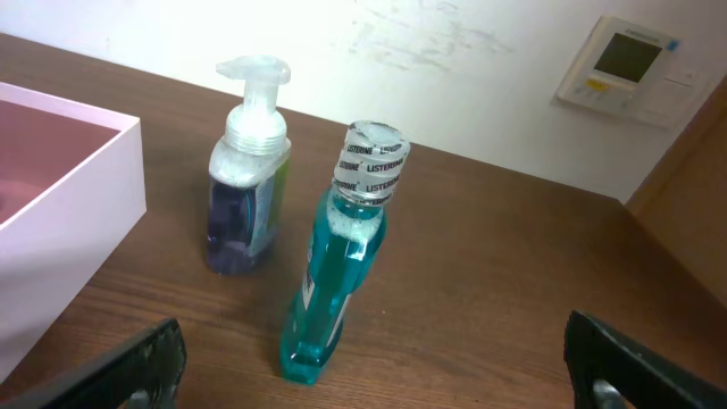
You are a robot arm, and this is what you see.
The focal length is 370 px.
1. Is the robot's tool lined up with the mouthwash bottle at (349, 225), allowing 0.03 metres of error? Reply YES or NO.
YES
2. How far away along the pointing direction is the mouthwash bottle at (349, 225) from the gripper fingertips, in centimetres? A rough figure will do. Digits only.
9
